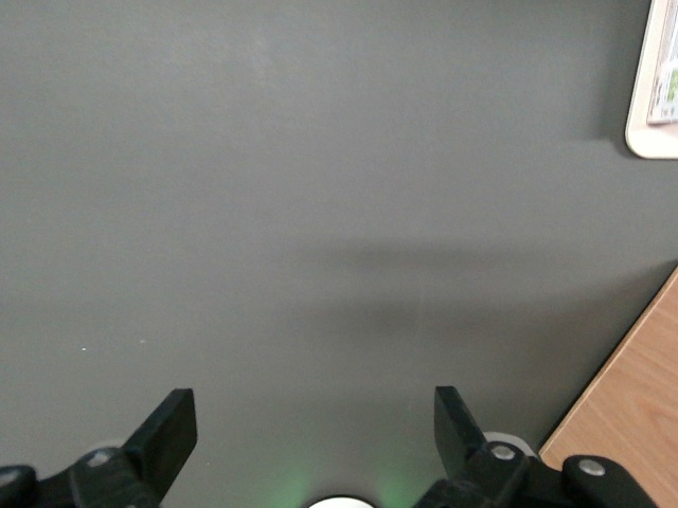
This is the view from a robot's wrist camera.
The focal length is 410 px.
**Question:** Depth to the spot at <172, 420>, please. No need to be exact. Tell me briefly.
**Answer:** 13cm from the camera.

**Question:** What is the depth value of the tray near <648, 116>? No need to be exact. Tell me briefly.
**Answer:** 49cm from the camera.

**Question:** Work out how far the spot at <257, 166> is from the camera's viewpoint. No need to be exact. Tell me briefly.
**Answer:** 50cm or so.

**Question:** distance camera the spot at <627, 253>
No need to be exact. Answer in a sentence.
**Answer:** Its depth is about 55cm.

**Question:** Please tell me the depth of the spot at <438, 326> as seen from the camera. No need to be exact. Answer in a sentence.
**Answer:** That's 57cm.

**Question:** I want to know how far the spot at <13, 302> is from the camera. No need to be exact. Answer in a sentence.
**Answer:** The depth is 54cm.

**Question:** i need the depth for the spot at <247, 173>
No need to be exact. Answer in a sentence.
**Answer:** I'd say 51cm.

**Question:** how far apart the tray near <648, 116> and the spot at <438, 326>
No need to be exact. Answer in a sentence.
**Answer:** It's about 36cm.

